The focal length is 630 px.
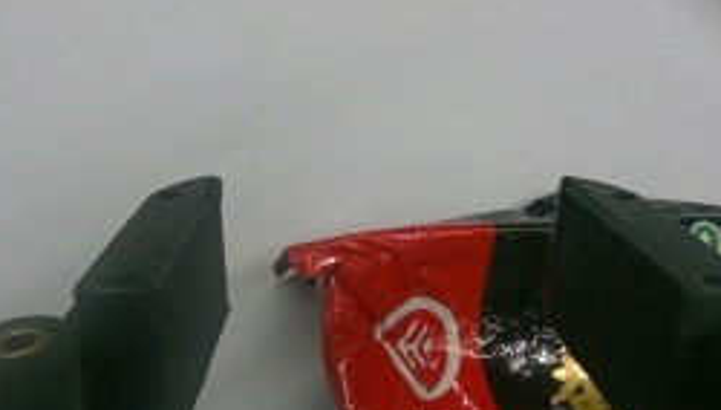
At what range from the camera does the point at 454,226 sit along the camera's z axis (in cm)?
15.6

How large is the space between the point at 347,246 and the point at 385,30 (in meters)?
0.109

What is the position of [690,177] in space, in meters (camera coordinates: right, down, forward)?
(0.120, -0.010, 0.231)

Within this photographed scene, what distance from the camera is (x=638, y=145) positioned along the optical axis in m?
0.232

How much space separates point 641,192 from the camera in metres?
0.221

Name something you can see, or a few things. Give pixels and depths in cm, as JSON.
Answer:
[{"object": "packet", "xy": [428, 373], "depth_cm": 14.8}]

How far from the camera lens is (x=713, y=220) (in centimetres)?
17.8

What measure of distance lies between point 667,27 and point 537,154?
105 millimetres

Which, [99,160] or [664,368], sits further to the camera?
[99,160]

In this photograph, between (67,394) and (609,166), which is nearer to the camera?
(67,394)

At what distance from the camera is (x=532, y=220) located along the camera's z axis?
167mm

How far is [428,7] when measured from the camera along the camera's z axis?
241mm

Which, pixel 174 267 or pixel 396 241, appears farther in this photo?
pixel 396 241

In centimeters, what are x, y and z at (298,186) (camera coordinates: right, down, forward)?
(-1.9, -0.5, 18.7)

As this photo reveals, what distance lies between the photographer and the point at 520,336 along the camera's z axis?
0.160 metres

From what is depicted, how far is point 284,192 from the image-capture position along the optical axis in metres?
0.185

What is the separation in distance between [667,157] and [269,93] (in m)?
0.146

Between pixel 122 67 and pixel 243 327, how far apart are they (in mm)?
91
